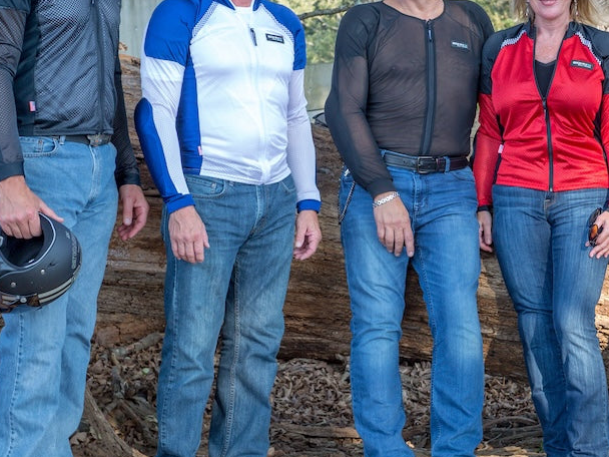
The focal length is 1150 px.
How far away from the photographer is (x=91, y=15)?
411 centimetres

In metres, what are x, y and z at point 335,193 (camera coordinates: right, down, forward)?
(0.15, -0.16, 5.37)

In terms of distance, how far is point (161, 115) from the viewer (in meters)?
4.30

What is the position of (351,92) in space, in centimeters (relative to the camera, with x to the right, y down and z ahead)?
(18, -53, 448)

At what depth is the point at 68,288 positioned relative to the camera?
13.0ft

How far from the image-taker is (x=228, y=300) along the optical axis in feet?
15.2

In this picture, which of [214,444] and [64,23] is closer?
[64,23]

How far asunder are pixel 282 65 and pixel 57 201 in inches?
40.5

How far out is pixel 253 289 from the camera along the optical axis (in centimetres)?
457

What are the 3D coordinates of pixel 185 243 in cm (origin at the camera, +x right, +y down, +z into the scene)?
(-43, 5, 430)

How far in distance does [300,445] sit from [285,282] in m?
1.43

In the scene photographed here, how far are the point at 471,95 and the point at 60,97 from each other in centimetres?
159

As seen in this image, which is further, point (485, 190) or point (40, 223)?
point (485, 190)

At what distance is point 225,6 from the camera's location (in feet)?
14.6

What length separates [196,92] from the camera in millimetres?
4412

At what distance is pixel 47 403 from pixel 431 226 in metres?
1.56

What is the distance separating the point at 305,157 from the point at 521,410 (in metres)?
2.68

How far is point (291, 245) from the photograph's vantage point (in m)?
4.66

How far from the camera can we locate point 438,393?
458 centimetres

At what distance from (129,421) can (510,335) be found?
6.84 ft
